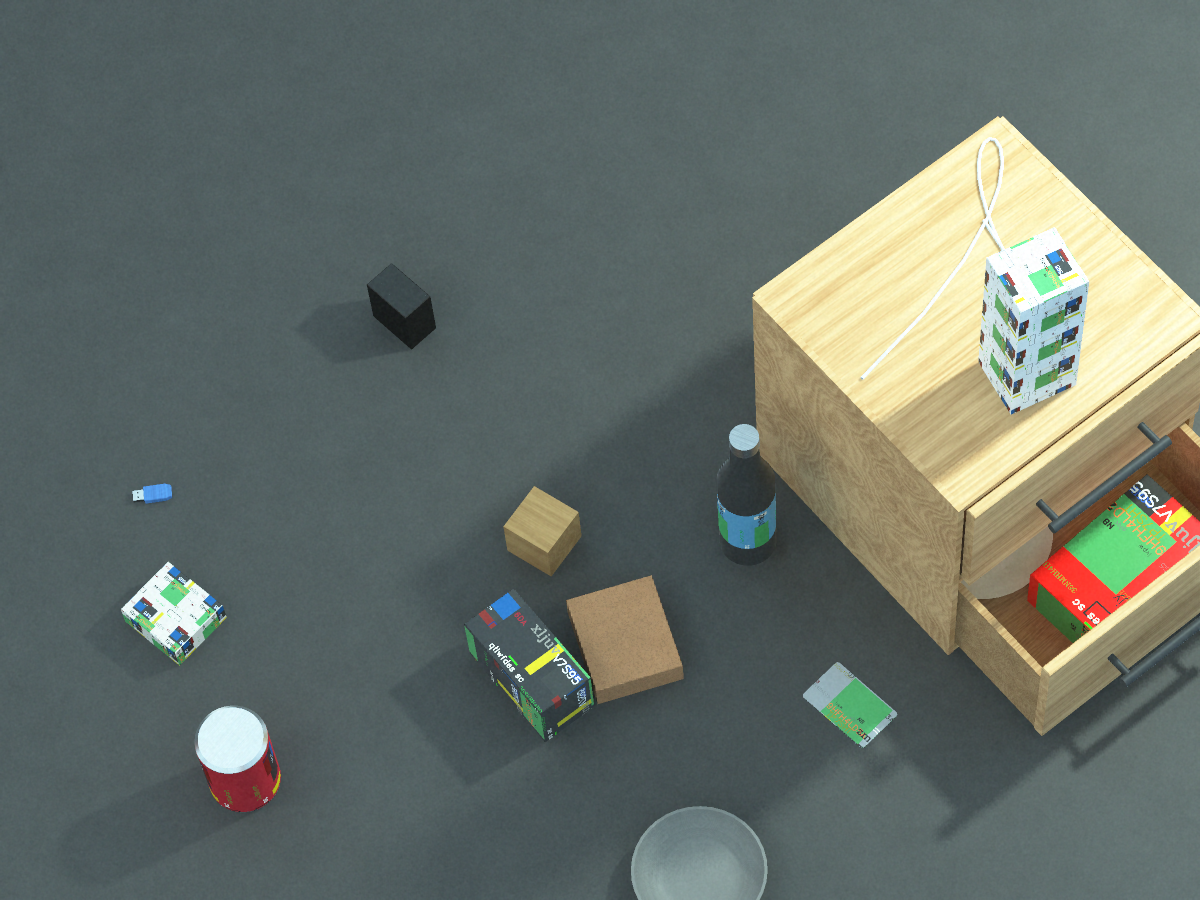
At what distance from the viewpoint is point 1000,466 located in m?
3.584

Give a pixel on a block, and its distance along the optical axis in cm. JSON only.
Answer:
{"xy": [542, 531], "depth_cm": 388.2}

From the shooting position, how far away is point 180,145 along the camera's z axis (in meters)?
4.194

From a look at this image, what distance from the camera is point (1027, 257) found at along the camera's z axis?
3459 millimetres

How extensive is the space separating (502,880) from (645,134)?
2.945ft

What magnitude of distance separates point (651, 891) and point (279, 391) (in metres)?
0.711

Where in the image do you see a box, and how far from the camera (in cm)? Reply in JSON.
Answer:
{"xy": [1113, 558], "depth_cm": 381.4}

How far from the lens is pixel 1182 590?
3.753 meters

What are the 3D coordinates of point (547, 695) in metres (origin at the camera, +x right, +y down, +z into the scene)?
(-0.053, 0.248, 3.775)

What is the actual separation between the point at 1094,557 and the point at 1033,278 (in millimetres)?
467

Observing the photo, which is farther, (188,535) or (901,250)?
(188,535)

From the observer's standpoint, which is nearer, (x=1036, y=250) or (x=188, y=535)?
(x=1036, y=250)

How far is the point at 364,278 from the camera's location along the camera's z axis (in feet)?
13.454

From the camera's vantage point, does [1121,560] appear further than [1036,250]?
Yes

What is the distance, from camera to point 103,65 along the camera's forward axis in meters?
4.250

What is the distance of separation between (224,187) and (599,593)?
677 millimetres

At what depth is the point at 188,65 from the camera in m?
4.244

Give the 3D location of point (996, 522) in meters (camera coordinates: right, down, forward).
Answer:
(0.385, 0.070, 3.619)

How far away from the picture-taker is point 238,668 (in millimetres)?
3889
